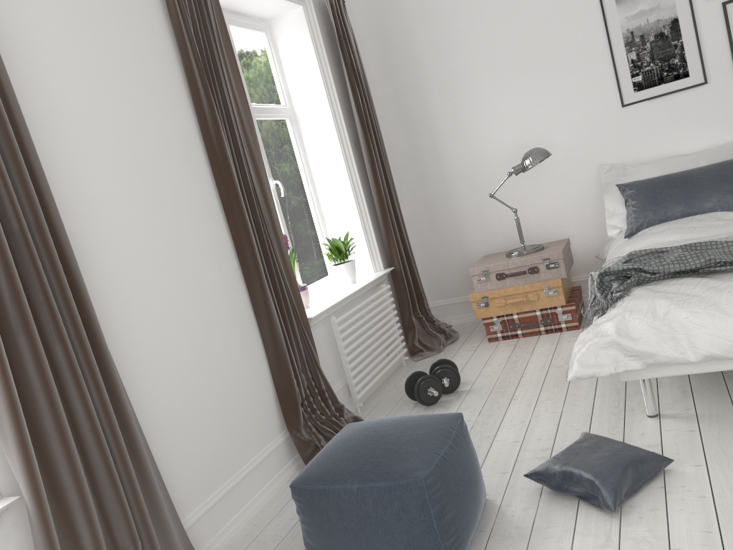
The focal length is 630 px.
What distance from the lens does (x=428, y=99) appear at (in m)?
5.04

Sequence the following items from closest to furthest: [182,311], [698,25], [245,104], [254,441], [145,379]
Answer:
[145,379] → [182,311] → [254,441] → [245,104] → [698,25]

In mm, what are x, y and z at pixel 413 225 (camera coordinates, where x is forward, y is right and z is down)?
(5321, 393, -417)

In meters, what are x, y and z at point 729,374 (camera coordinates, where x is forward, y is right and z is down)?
(2.99, 1.71, 0.47)

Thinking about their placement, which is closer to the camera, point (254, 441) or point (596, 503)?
point (596, 503)

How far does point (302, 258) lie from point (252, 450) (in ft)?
5.63

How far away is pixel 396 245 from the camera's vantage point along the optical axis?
4678 millimetres

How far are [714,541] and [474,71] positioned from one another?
3.79 meters

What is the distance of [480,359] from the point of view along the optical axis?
422 centimetres

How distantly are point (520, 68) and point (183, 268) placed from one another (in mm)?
3141

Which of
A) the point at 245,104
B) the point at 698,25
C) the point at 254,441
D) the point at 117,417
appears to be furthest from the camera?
the point at 698,25

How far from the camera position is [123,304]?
2432 millimetres

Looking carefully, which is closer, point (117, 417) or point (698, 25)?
point (117, 417)

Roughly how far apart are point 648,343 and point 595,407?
1.91ft

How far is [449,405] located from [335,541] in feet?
5.16

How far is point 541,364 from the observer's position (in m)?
3.81

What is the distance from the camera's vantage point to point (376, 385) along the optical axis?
13.8ft

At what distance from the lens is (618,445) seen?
2360 millimetres

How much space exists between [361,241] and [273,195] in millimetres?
788

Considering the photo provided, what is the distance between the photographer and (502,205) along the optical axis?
197 inches

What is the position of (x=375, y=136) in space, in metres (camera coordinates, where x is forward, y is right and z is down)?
(4.74, 0.07, -1.03)

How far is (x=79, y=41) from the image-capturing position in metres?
2.48

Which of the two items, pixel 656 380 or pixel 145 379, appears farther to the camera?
pixel 656 380
